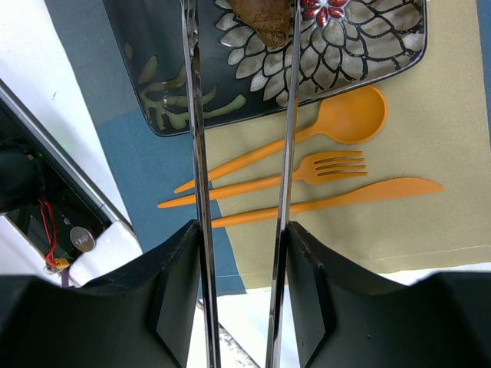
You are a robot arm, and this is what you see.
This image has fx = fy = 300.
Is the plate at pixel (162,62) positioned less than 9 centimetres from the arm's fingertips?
no

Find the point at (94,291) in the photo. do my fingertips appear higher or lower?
higher

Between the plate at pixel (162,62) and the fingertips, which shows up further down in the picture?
the fingertips

